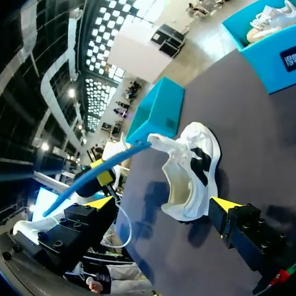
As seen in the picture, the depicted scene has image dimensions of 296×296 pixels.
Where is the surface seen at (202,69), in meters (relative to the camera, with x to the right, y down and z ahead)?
(1.067, -1.622, 2.143)

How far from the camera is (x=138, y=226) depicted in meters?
0.554

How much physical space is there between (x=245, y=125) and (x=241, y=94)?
0.110 meters

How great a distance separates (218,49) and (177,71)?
5.375ft

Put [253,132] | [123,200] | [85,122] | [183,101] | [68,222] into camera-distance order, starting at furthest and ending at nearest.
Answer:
1. [85,122]
2. [123,200]
3. [183,101]
4. [253,132]
5. [68,222]

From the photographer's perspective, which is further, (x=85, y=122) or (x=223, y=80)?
(x=85, y=122)

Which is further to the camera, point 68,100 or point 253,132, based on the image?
point 68,100

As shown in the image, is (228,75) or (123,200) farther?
(123,200)

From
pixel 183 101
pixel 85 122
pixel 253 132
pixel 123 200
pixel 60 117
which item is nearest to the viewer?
pixel 253 132

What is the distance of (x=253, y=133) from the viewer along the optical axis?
222 millimetres

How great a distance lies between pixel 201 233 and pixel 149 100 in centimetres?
78.1

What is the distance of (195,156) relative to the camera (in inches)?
11.45

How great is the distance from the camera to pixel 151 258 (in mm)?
366

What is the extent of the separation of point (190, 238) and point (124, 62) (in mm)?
6496

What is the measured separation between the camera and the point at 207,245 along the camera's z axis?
0.711 ft

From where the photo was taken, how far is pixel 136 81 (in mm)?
6415

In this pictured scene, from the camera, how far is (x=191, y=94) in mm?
561

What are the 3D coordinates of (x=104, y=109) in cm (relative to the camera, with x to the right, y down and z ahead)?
(-278.5, -242.2, 765.4)

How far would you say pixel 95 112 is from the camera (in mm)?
7740

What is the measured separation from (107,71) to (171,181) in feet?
24.875

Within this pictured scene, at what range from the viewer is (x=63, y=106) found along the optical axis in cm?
621.3

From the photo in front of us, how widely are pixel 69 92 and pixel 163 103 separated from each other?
26.294ft

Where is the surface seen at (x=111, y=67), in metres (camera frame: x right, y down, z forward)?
(-2.085, -4.326, 5.805)
